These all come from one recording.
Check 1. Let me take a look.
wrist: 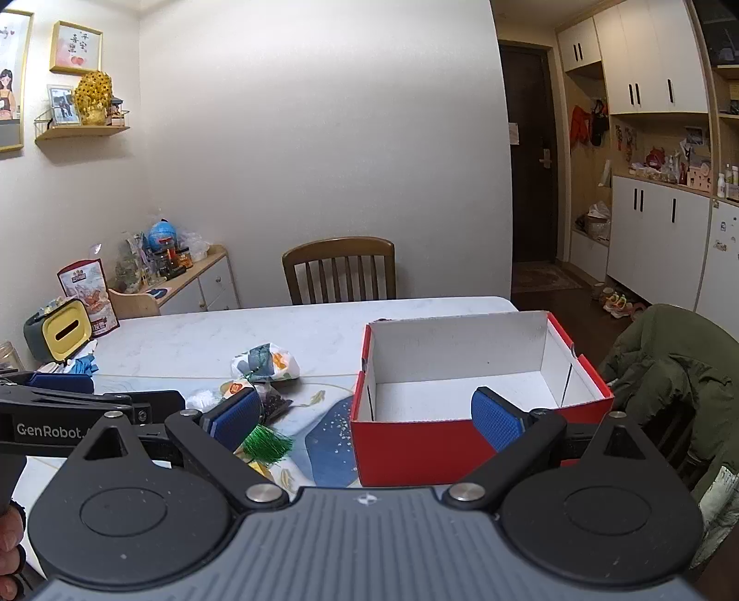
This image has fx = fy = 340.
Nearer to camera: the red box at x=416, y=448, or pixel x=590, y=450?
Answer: Pixel x=590, y=450.
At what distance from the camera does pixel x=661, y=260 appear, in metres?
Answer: 1.559 meters.
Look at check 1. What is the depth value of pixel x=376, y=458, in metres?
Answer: 0.334 meters.
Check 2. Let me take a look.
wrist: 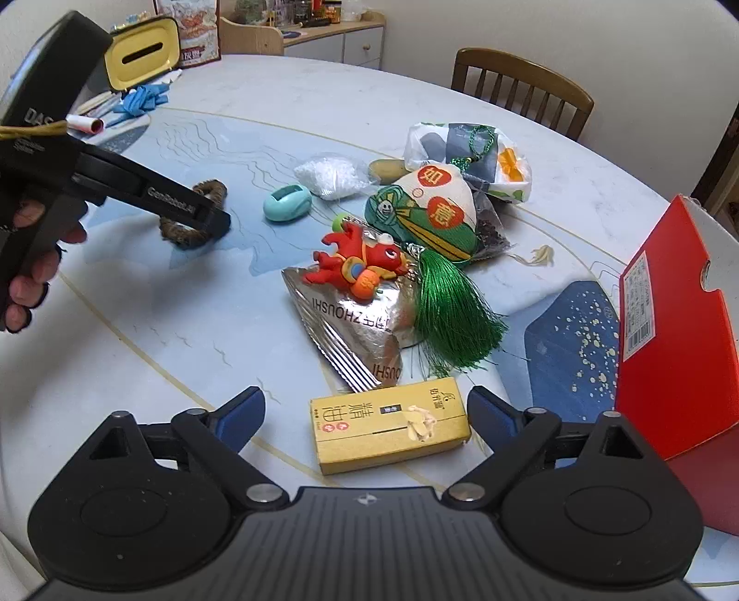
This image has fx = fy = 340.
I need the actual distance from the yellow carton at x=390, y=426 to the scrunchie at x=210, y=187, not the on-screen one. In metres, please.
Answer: 0.239 meters.
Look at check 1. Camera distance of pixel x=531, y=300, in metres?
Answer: 2.388 meters.
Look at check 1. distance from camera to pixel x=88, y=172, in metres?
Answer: 0.913 meters.
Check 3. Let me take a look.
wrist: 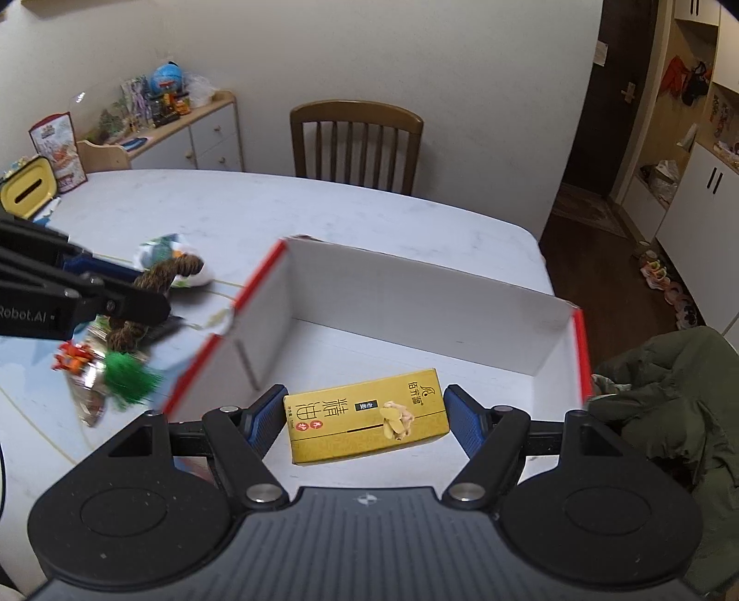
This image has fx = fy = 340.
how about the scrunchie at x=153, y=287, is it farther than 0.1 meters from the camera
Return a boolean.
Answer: True
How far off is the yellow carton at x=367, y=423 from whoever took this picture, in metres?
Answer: 0.127 meters.
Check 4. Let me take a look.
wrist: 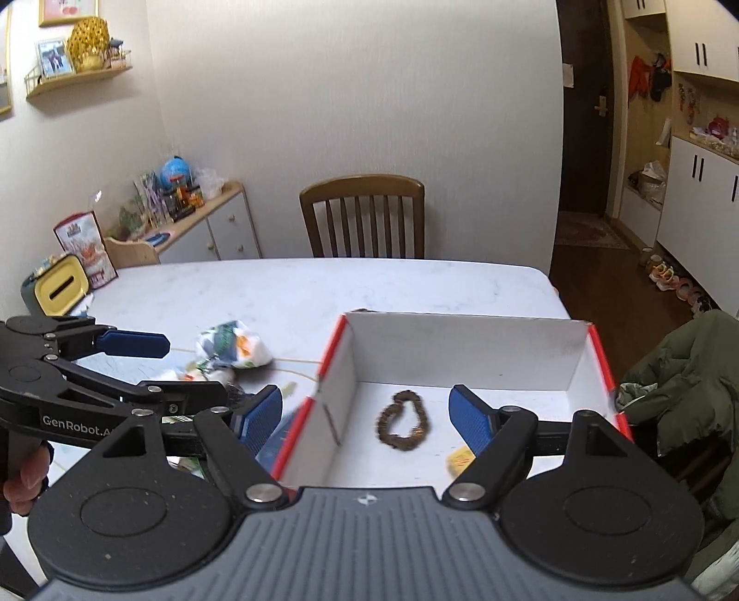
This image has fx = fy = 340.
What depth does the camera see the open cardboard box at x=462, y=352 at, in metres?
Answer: 0.374 meters.
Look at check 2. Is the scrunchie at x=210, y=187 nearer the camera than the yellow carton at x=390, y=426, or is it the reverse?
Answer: The yellow carton.
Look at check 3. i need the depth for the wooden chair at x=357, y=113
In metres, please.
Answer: 0.998 meters.
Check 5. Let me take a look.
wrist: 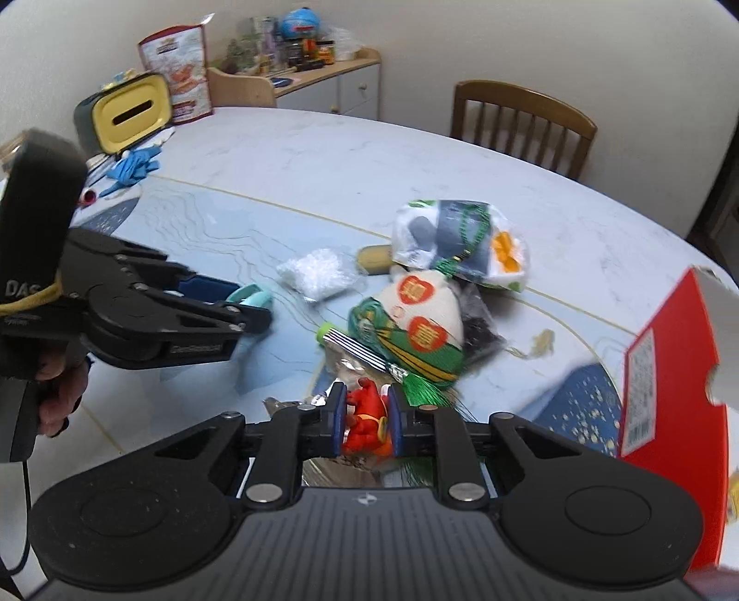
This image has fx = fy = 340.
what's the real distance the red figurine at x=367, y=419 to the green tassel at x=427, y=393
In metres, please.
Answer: 0.073 meters.
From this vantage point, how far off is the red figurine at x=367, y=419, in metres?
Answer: 0.127 meters.
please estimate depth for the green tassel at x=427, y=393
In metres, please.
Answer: 0.191 meters.
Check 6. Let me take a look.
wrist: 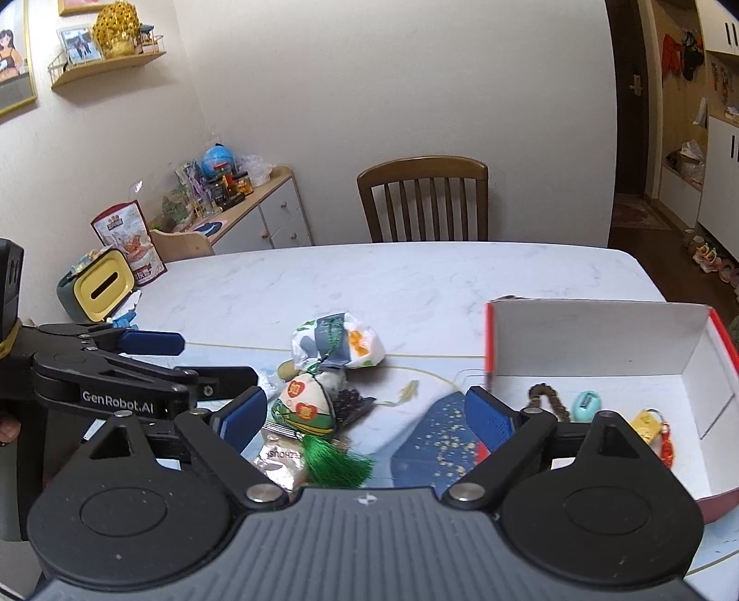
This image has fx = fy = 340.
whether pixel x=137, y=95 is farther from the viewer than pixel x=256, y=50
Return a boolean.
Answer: False
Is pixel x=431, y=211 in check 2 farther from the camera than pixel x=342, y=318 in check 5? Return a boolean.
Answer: False
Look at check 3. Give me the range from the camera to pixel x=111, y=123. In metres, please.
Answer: 0.780 meters.
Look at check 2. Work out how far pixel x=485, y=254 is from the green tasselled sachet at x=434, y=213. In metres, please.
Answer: 0.066 meters.
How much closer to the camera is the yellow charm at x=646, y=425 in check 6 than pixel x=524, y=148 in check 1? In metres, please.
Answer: 2.367 meters.
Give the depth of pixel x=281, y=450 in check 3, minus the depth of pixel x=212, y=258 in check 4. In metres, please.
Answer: -0.868 meters.
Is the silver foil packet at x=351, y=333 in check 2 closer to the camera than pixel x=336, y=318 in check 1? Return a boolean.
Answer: True
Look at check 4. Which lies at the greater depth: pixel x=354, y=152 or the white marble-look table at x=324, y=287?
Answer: Pixel x=354, y=152.
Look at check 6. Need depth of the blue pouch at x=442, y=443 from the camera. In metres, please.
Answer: 0.328 meters.
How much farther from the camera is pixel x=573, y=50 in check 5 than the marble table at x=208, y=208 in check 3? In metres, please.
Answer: 0.139 meters.
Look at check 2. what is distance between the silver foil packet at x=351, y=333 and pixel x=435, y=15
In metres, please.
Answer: 1.216 meters.
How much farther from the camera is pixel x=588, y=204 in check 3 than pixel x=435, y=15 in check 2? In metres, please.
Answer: 1.442 meters.
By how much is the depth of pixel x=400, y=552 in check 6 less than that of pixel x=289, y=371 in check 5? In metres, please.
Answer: 0.194 meters.
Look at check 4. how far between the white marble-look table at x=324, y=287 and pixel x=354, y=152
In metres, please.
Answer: 0.782 meters.
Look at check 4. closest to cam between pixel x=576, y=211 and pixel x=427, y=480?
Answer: Pixel x=427, y=480.
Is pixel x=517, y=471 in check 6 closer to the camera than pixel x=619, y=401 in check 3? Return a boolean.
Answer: True
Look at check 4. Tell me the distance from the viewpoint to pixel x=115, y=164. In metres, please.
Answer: 0.962 meters.
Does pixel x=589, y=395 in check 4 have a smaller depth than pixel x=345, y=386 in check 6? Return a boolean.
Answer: True
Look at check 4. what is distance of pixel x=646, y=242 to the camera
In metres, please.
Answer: 1.947 meters.
